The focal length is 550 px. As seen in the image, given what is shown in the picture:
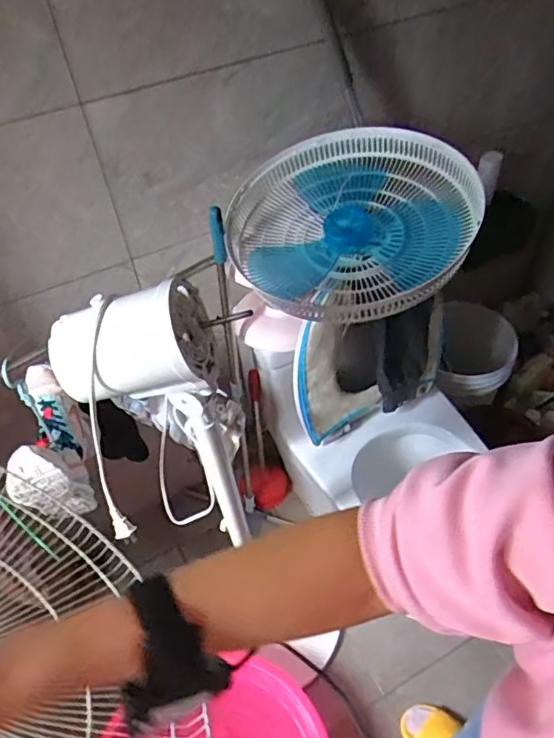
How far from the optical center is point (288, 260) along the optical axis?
1012mm

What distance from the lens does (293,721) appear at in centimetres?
116.2

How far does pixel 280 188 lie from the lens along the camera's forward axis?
43.47 inches

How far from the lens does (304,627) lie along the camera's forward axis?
0.354 metres

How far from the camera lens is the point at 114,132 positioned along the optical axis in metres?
0.918

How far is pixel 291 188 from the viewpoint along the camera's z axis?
1.102 meters

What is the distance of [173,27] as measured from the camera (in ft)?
2.924

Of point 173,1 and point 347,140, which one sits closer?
point 173,1

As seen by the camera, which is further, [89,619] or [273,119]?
[273,119]

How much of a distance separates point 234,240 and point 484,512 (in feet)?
2.677

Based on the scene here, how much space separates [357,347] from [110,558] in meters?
0.830

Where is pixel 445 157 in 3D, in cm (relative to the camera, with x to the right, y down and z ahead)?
(31.2, -39.1, 101.3)

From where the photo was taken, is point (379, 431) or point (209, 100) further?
point (379, 431)

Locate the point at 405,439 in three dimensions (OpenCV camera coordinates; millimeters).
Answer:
(316, 175, 1347)

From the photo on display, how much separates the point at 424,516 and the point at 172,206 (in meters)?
0.914

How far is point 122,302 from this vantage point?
25.26 inches

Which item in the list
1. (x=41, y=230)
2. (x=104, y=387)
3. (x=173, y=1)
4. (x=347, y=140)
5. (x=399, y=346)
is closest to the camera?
(x=104, y=387)

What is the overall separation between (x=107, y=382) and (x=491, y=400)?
1.201 metres

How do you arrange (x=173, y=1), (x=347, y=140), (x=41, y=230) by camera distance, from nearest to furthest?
(x=173, y=1)
(x=41, y=230)
(x=347, y=140)

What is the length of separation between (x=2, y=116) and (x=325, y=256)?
0.566 metres

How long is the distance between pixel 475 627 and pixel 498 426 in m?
1.350

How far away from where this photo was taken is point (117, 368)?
2.045 feet

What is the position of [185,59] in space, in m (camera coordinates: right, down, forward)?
(-0.160, -0.538, 0.951)
